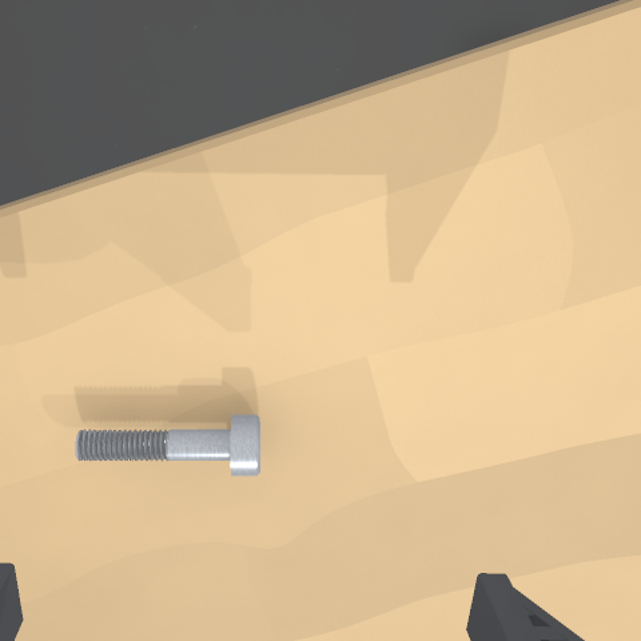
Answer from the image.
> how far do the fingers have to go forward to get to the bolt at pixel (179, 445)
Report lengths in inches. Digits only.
2.0
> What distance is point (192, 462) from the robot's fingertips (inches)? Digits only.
2.7
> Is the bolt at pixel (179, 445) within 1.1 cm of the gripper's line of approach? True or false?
False
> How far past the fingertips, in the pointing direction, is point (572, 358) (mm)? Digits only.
66
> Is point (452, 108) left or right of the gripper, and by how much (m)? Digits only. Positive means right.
+0.055
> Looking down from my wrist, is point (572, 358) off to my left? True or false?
False
